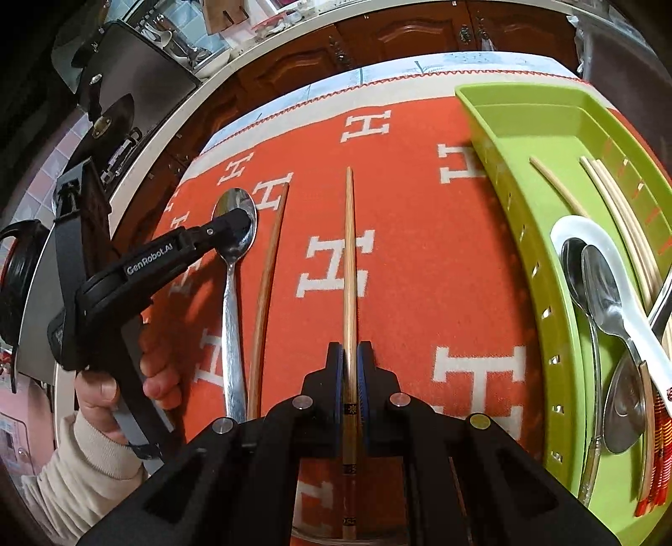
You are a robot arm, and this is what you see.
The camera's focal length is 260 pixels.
| camera range to pixel (229, 218) | 7.5in |
| camera range to pixel (247, 317) | 6.8in |
| pixel (565, 262) distance to camera | 3.2in |
| pixel (537, 251) vs pixel (456, 380) farther | pixel (456, 380) |
| pixel (371, 195) vs pixel (523, 373) depth delta | 3.0in |
| Distance (pixel (565, 262), pixel (247, 317)) | 7.5in |
